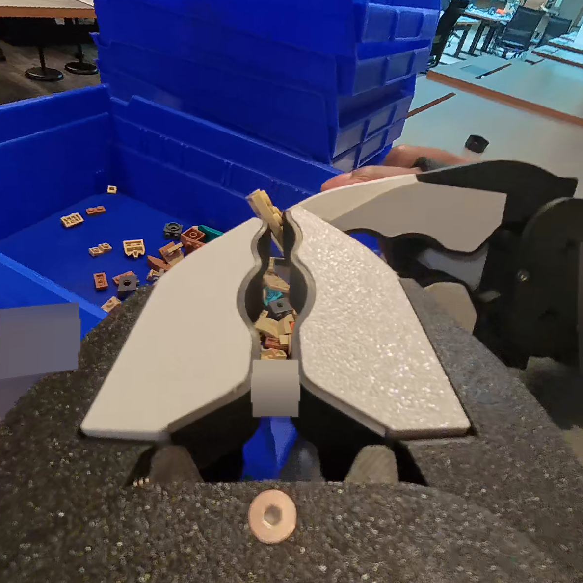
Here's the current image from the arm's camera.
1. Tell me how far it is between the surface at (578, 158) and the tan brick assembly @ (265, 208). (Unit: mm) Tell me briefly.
Just about 1235 mm.
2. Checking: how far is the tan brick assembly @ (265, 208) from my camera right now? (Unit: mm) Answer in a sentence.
It's about 128 mm away.
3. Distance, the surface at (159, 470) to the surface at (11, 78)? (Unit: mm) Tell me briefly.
Roughly 3504 mm in a straight line.
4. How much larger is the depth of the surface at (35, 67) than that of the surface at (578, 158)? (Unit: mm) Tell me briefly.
Something like 1700 mm.
